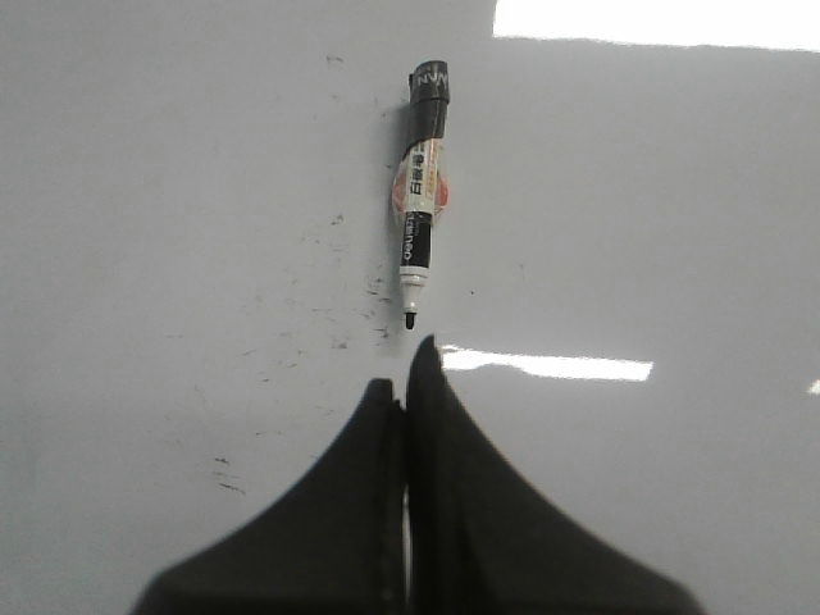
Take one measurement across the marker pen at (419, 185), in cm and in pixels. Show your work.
Physical span ~ 12.5 cm
Opposite edges: (418, 306), (421, 64)
Span in pixels = sqrt((421 - 418)**2 + (306 - 64)**2) = 242 px
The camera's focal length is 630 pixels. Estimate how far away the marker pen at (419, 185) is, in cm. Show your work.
Distance from the camera = focal length * physical span / span in pixels = 630 * 12.5 / 242 = 32.5 cm
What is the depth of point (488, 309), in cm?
33.2
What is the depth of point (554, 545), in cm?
6.8
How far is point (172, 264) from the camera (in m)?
0.332
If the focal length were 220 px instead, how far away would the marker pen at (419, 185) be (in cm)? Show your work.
Distance from the camera = focal length * physical span / span in pixels = 220 * 12.5 / 242 = 11.4 cm
